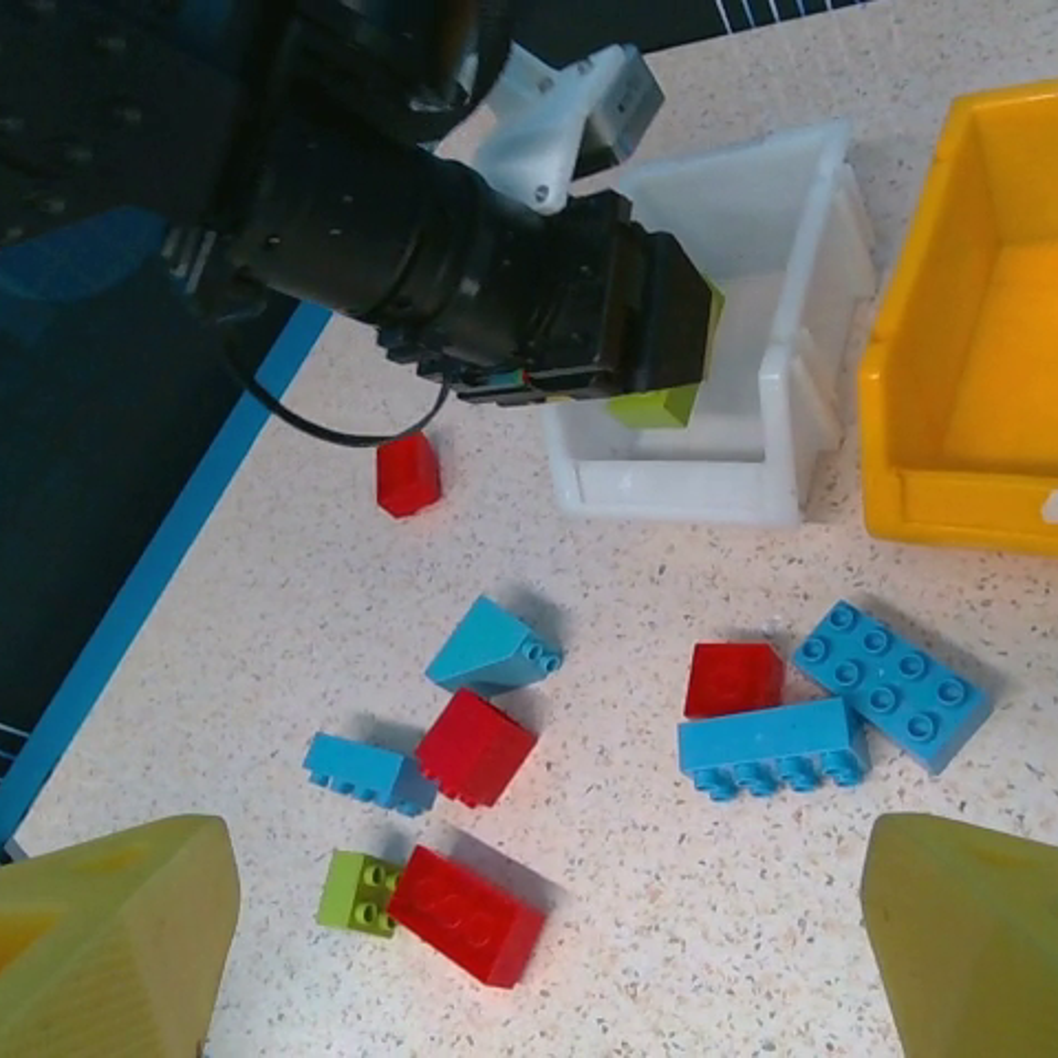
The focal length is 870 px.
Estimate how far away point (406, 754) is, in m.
0.438
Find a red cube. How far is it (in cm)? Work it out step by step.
Pixel: (406, 463)
Edge pixels: (408, 437), (408, 514)
Size in the image = 514 - 437 = 77 px
Physical size ~ 4.8 cm
Distance from the camera = focal length * physical size / size in the image = 870 * 4.8 / 77 = 54.2 cm
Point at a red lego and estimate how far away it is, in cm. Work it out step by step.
Pixel: (474, 748)
Edge pixels: (444, 791), (500, 712)
Size in the image = sqrt((500 - 444)**2 + (791 - 712)**2) = 97 px
Physical size ~ 4.2 cm
Distance from the camera = focal length * physical size / size in the image = 870 * 4.2 / 97 = 37.7 cm
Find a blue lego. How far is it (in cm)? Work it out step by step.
Pixel: (911, 695)
Edge pixels: (820, 624), (968, 740)
Size in the image = sqrt((968 - 820)**2 + (740 - 624)**2) = 188 px
Physical size ~ 6.5 cm
Distance from the camera = focal length * physical size / size in the image = 870 * 6.5 / 188 = 30.1 cm
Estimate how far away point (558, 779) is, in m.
0.385
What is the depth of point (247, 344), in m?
0.739
